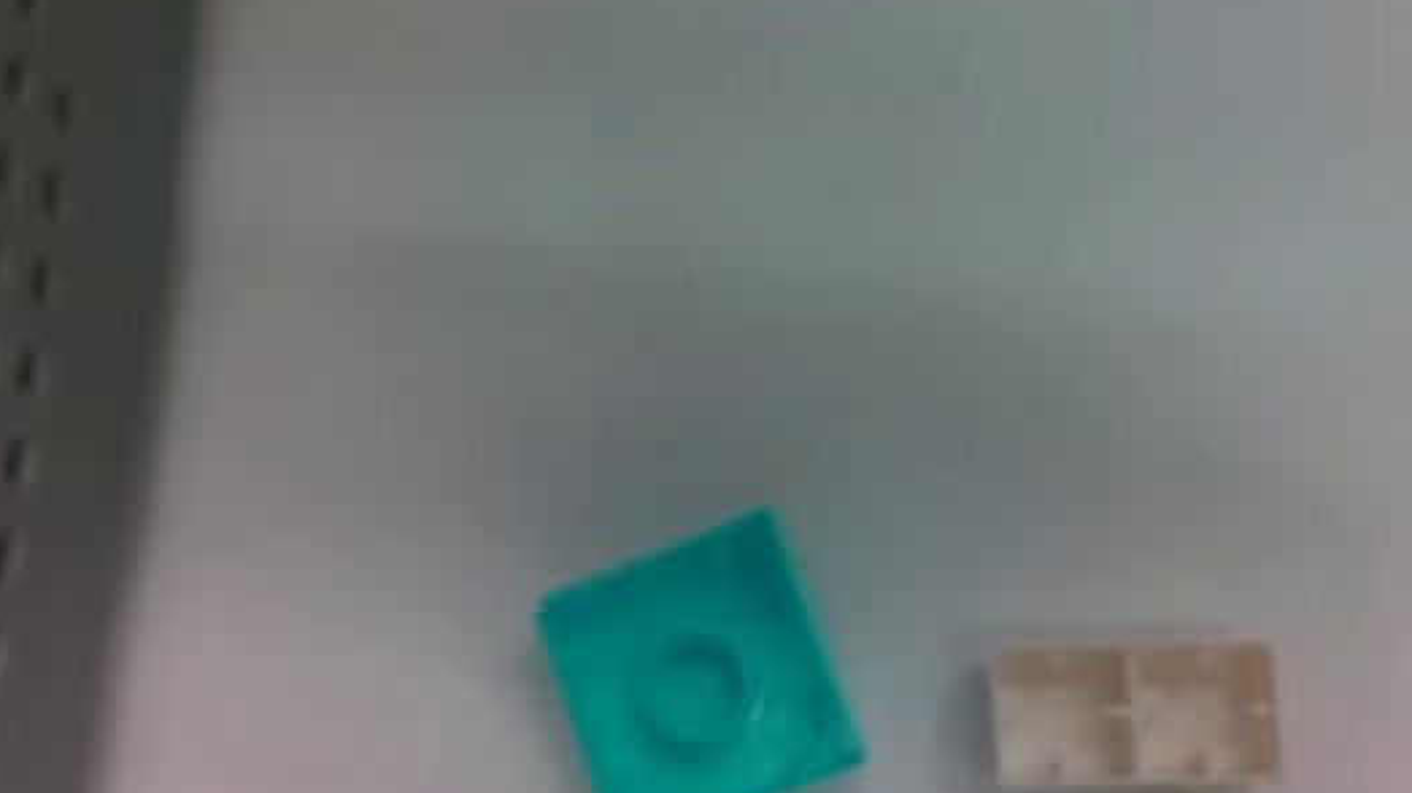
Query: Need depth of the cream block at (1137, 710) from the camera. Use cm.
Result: Approx. 18.6 centimeters
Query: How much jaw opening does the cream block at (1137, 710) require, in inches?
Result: Approx. 0.6 inches
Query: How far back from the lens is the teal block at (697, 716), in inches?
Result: Approx. 7.7 inches
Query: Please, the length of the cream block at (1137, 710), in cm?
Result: Approx. 3.1 centimeters
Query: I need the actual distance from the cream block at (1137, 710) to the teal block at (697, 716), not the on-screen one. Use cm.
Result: Approx. 5.1 centimeters
